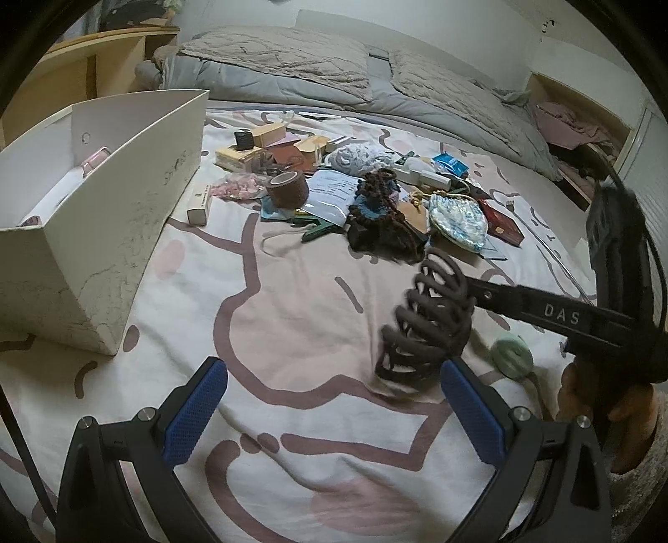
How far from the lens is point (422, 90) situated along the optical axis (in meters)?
0.713

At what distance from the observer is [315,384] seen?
160mm

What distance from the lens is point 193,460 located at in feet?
0.352

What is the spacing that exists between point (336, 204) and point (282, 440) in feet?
0.755

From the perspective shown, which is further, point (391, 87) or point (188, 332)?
point (391, 87)

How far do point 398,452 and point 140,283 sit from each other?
23.7 cm

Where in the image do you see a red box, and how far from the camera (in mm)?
[503,222], 348 mm

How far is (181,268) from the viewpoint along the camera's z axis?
195 millimetres

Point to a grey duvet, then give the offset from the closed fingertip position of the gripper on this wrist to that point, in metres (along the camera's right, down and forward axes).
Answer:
(376,84), offset (0.152, -0.720, 0.530)

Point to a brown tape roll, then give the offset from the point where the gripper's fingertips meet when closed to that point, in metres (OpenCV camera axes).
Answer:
(288, 190), offset (-0.045, -0.136, 0.124)

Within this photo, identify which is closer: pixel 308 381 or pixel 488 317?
pixel 308 381

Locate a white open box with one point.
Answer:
(109, 201)

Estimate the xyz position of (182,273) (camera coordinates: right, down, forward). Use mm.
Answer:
(-127, -11, 193)

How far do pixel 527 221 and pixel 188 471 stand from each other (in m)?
0.680

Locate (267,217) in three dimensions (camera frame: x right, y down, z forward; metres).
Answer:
(-0.067, -0.072, 0.255)

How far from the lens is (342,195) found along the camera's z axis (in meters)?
0.280

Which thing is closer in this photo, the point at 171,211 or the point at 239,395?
the point at 239,395

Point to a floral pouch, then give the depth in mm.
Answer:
[457, 222], 306 mm

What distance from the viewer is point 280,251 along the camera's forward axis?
0.231 m

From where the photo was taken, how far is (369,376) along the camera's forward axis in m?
0.171

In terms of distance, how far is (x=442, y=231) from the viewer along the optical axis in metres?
0.286

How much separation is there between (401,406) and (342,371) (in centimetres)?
4.8
